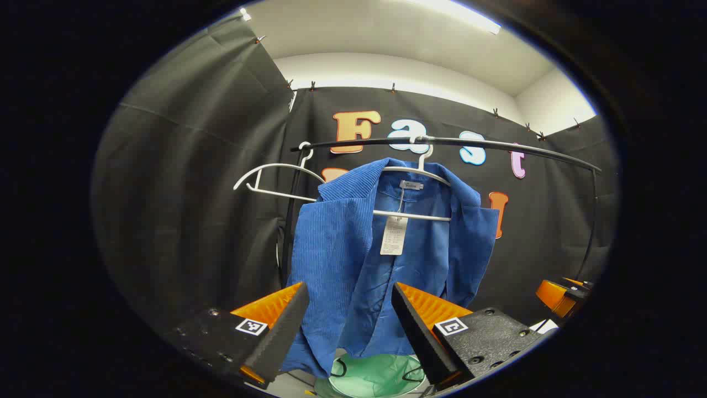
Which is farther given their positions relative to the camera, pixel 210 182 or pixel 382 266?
pixel 210 182

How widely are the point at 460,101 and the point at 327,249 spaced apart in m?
1.313

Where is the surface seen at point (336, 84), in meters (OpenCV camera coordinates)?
(-0.119, -0.971, 1.024)

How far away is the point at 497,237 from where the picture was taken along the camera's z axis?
2.332 feet

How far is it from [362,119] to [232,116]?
2.276 feet

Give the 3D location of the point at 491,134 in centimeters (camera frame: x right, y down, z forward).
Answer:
(86.0, -46.7, 76.1)

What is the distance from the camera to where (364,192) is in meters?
0.258

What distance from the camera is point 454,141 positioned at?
0.959 feet

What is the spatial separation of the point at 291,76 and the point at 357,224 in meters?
1.555

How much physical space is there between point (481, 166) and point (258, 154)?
1.185 metres

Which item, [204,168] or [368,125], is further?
[368,125]

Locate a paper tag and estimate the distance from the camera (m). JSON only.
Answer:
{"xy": [394, 235], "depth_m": 0.321}

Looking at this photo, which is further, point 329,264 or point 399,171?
point 399,171

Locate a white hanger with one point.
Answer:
(418, 170)

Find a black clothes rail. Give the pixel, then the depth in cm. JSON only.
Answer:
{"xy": [453, 142], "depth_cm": 29.6}

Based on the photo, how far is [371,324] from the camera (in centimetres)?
34.6

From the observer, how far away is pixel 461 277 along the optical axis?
0.919ft

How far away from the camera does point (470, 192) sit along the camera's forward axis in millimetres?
276

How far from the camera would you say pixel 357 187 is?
260mm

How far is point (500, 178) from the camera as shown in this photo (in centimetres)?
72.5
